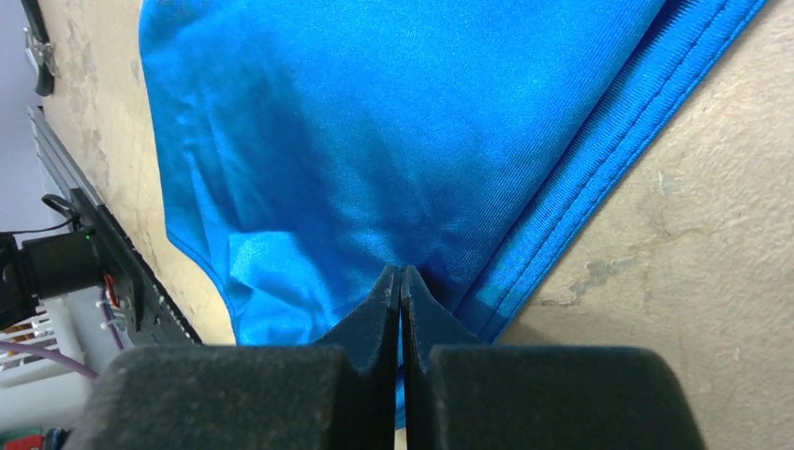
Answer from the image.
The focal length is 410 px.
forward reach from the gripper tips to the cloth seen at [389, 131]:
1.4 inches
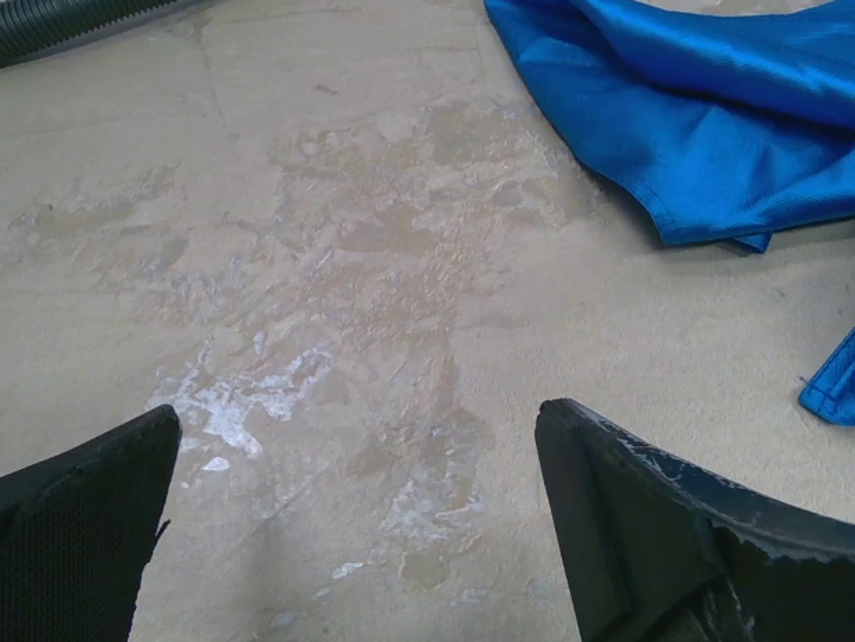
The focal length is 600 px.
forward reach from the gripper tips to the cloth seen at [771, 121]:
5.2 inches
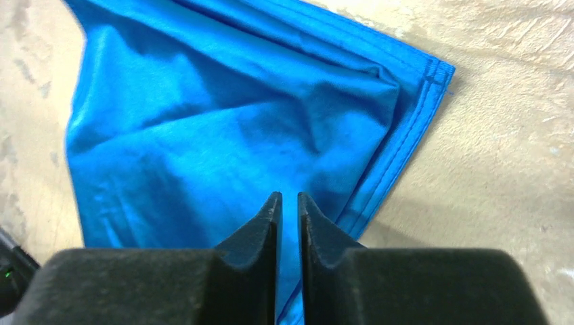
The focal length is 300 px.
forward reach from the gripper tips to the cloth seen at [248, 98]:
2.2 inches
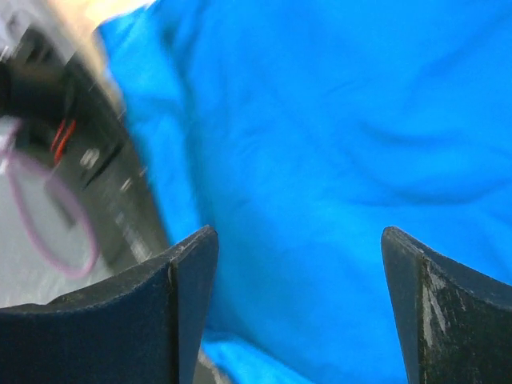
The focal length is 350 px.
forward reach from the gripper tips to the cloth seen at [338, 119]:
5.7 inches
